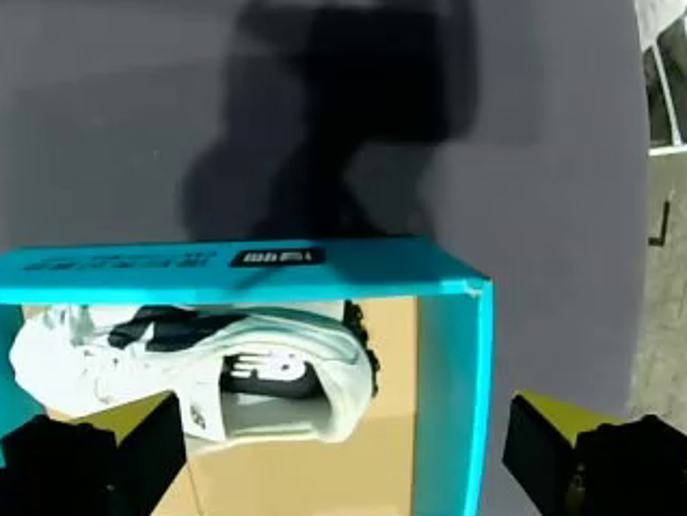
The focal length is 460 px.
<question>depth from camera for the teal shoebox at (201, 279)
Reply in plain English.</question>
<answer>The teal shoebox at (201, 279) appears at a camera distance of 9.2 inches.</answer>
<question>depth from camera for the point at (191, 111)
Reply in plain English.</question>
<answer>The point at (191, 111) appears at a camera distance of 12.9 inches.</answer>
<question>depth from camera for the point at (312, 3)
Reply in plain English.</question>
<answer>The point at (312, 3) appears at a camera distance of 12.6 inches.</answer>
<question>depth from camera for the point at (424, 415)
Reply in plain English.</question>
<answer>The point at (424, 415) appears at a camera distance of 14.4 inches.</answer>
